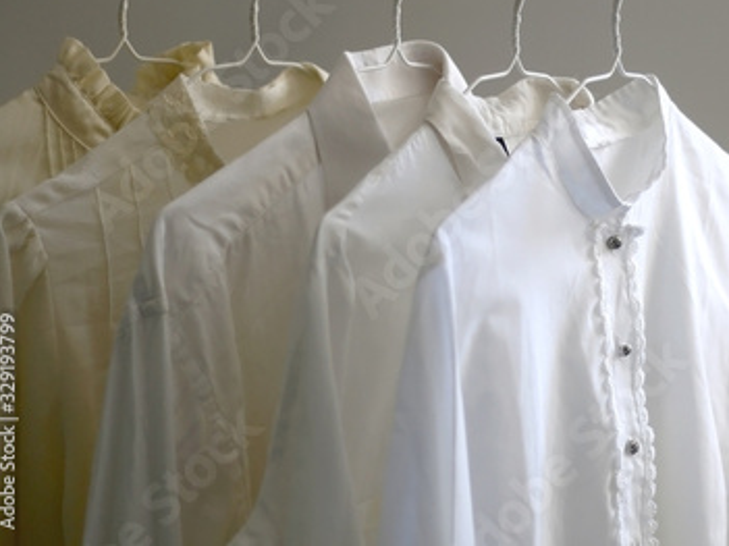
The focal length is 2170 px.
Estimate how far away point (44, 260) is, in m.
1.525
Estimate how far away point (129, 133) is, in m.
1.562
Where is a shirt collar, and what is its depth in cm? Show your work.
Location: (100, 94)
Endpoints: (46, 104), (210, 59)
Size in pixels = √((210 - 46)² + (104 - 59)²) = 170 px
True size ≈ 12.5 cm
Depth = focal length · true size / size in pixels = 2170 · 12.5 / 170 = 159.6 cm
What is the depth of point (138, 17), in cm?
217.0
